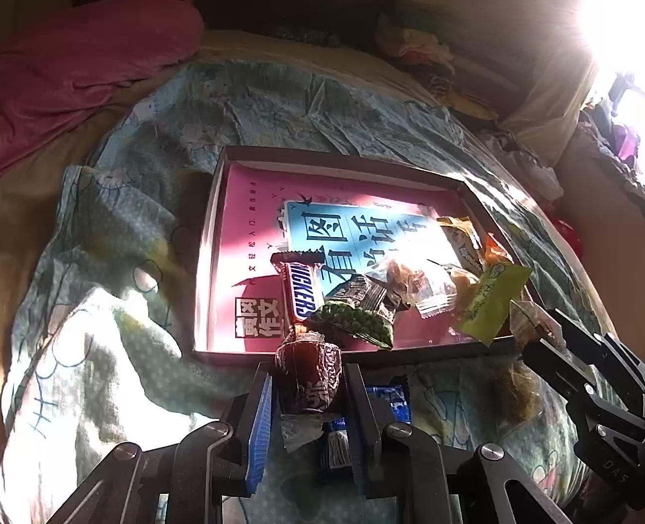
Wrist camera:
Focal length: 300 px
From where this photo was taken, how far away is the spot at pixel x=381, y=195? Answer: Estimated at 33.6 cm.
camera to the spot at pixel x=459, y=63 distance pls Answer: Close to 133.0 cm.
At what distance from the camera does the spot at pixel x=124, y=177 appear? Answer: Roughly 26.3 cm from the viewpoint.
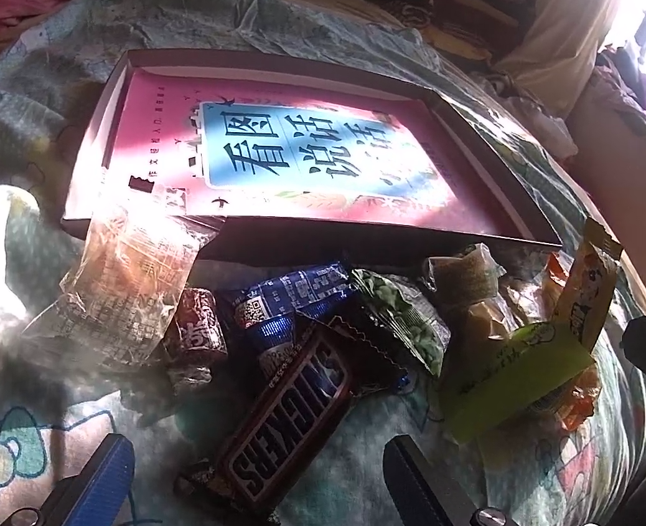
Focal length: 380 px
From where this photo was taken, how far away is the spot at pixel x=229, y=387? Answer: Estimated at 13.8 cm.
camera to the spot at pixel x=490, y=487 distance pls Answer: Close to 14.9 cm.
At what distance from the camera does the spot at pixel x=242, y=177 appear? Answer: Roughly 22.2 cm from the viewpoint.
